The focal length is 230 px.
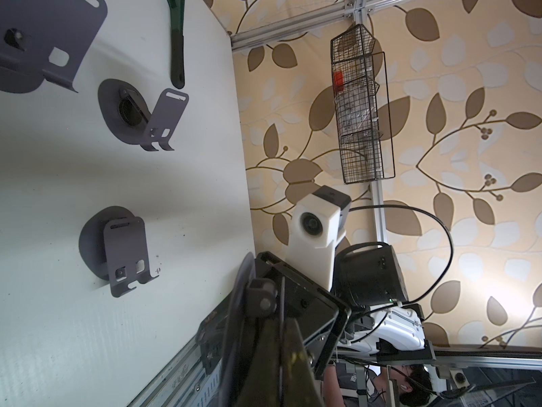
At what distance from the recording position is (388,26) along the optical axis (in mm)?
682

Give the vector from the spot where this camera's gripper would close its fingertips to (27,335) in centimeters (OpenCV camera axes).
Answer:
(-22.4, 6.2, 12.0)

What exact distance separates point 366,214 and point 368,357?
0.386 m

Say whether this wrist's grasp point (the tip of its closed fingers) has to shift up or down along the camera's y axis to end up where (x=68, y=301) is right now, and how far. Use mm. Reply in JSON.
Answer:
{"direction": "down", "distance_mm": 45}

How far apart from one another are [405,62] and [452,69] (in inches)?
5.19

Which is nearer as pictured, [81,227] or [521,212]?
[81,227]

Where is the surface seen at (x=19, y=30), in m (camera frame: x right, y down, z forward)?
(-0.190, -0.123, 0.181)

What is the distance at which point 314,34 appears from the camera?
2.458 ft

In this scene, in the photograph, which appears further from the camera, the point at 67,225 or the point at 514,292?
the point at 514,292

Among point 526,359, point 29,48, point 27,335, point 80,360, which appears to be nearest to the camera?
point 29,48

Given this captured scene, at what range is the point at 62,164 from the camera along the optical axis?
254 millimetres

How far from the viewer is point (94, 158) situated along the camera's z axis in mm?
286

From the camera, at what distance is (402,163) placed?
2.269ft

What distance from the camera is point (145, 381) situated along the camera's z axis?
1.055 feet

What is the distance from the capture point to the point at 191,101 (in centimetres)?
49.4

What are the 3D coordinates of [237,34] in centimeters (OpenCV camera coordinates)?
(-11.2, -53.4, 77.0)

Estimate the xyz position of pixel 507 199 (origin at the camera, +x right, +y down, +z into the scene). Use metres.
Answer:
(0.681, -0.010, 0.622)

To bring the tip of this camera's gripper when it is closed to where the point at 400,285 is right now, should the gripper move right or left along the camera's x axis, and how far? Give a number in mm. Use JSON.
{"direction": "right", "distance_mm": 141}

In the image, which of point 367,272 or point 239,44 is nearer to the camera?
point 367,272

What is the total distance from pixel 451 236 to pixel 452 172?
17.9 cm

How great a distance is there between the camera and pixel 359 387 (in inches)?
29.23

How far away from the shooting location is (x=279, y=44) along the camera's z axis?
783mm

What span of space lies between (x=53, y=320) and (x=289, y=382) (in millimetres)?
283

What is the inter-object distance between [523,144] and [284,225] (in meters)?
0.733

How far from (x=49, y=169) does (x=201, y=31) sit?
48.7 centimetres

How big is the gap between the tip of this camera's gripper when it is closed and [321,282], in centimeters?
13.4

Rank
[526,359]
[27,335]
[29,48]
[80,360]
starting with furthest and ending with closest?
1. [526,359]
2. [80,360]
3. [27,335]
4. [29,48]
